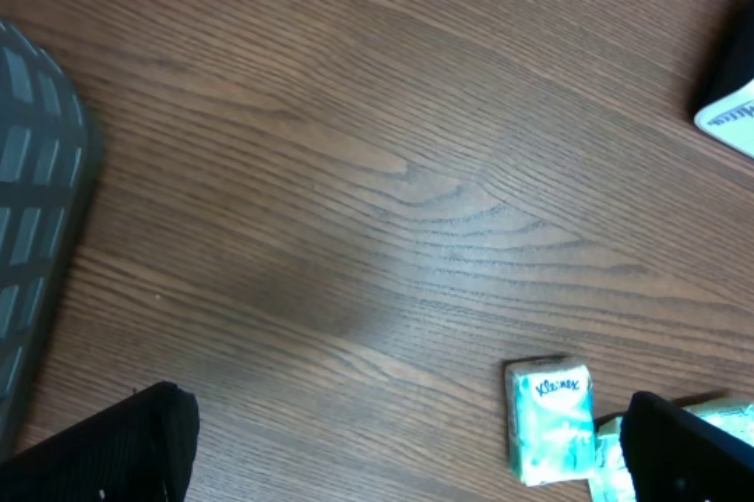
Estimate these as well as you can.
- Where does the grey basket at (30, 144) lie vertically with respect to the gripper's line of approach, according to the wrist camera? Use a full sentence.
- On the wrist cam picture, the grey basket at (30, 144) is away from where the fingers aim, vertically, by 3.1 cm up.
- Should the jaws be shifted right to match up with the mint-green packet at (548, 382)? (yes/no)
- yes
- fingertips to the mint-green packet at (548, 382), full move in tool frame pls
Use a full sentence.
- The TCP reaches the mint-green packet at (548, 382) after a tool-frame translation of 9.0 cm to the right, 12.7 cm down and 15.0 cm forward.
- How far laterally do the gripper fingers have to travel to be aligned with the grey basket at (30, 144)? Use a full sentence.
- The side offset from the fingertips to the grey basket at (30, 144) works out to 15.4 cm to the left.
